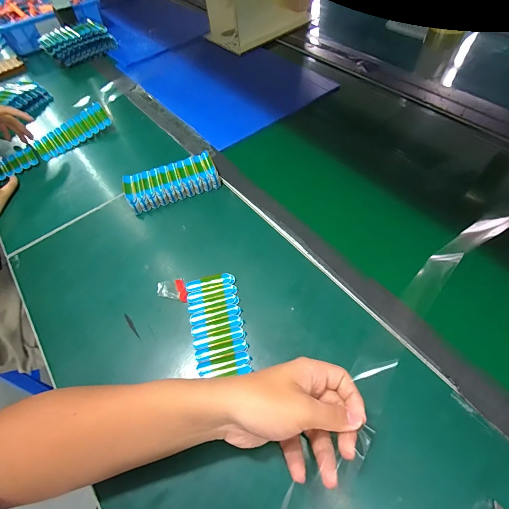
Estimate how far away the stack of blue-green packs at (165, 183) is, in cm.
51.2
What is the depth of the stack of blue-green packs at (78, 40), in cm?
81.6
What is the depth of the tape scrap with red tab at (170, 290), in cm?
41.2
